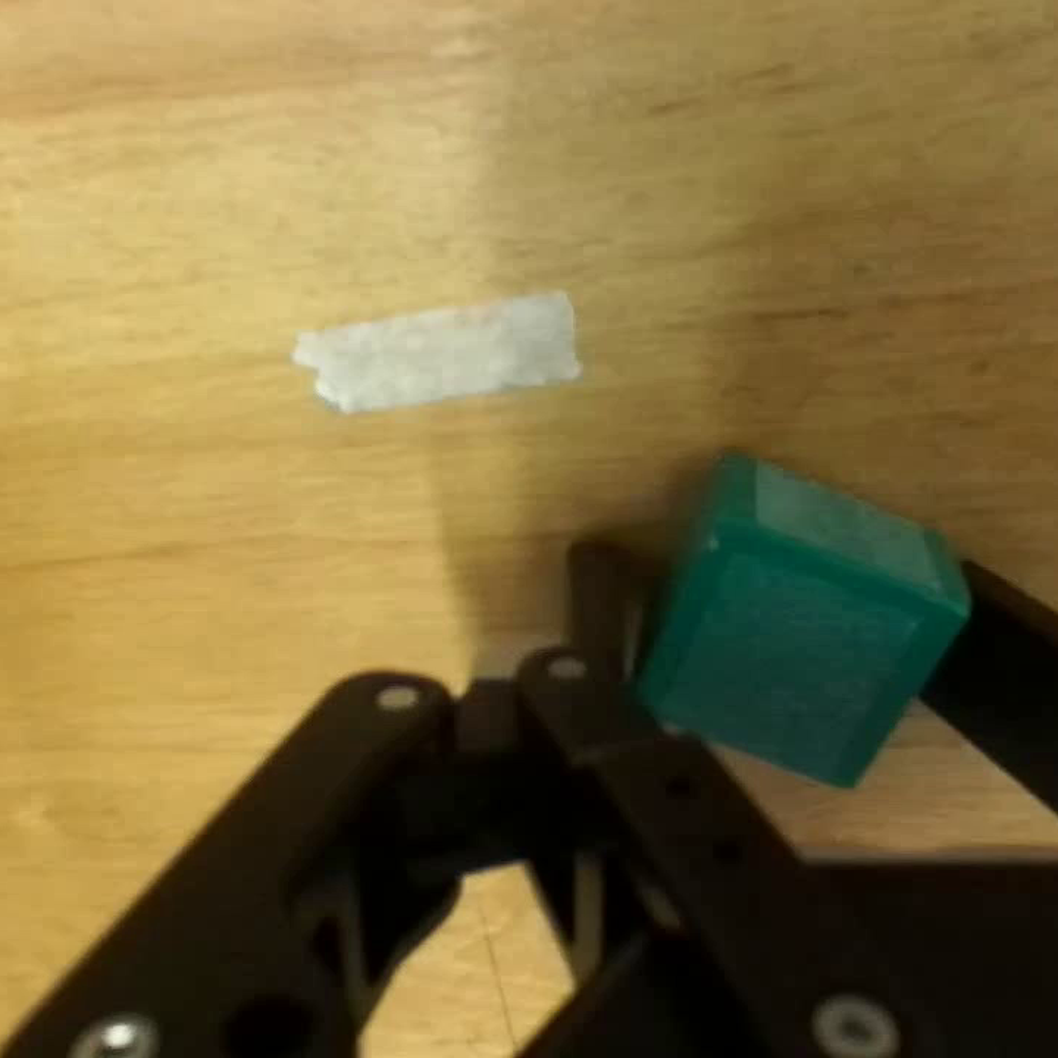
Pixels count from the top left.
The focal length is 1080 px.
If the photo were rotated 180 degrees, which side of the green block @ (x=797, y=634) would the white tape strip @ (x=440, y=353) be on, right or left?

right

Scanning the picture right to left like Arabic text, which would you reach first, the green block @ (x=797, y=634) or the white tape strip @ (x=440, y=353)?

the green block

